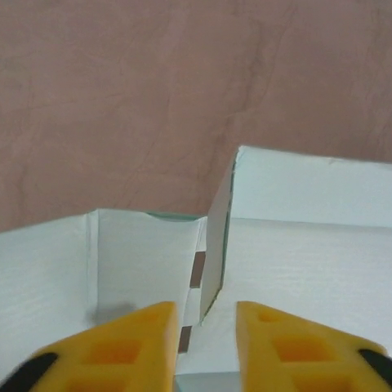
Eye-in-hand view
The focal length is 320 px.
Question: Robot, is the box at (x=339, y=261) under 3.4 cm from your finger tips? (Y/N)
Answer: N

